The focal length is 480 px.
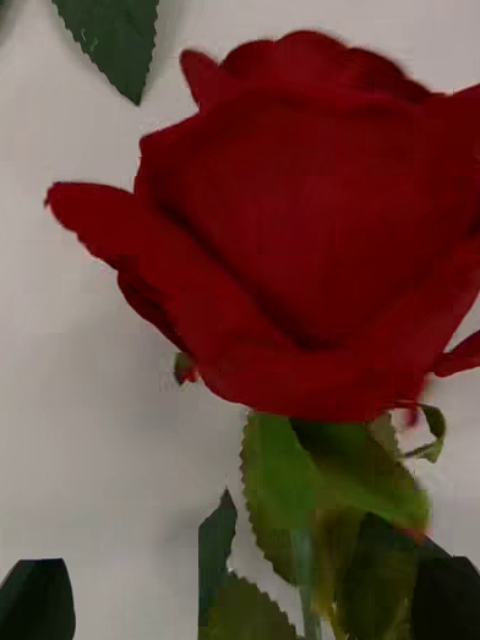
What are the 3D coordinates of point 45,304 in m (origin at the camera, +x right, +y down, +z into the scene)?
(-0.054, -0.004, 0.132)

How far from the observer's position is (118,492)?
0.136m

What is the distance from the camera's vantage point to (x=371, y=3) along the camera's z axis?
0.122 meters

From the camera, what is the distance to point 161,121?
0.127 metres

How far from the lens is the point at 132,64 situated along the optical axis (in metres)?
0.125

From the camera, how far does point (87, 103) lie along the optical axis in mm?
127

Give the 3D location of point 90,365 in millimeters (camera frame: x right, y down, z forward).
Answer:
(-42, 13, 133)

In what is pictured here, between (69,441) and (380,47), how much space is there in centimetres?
13.4

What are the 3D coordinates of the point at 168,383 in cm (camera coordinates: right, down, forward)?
(-2.0, 1.8, 13.3)

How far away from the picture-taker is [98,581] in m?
0.138

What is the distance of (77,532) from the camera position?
0.450 feet

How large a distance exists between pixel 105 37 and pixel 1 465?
0.121m

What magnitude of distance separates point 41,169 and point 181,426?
8.0cm

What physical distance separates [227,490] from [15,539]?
65mm

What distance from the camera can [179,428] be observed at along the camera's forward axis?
13.3cm

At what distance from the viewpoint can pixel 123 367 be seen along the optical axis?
0.133 metres

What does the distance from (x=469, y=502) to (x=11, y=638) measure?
0.115 m

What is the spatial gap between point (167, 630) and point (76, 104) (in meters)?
0.151
